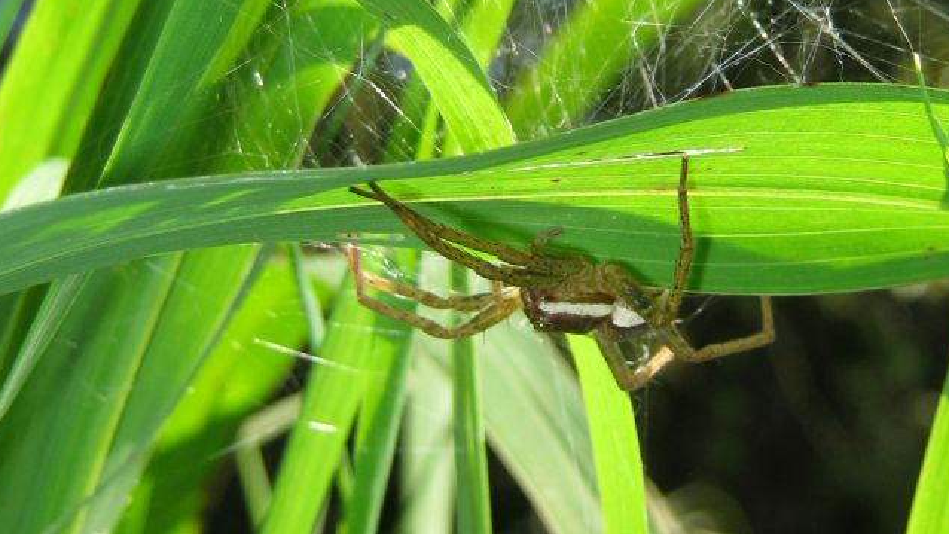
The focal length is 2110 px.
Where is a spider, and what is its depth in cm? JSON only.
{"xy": [552, 292], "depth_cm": 25.0}
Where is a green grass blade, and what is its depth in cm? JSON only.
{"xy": [612, 204], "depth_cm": 22.1}
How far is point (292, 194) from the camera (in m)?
0.206
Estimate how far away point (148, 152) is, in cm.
23.6
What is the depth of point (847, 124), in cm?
21.4
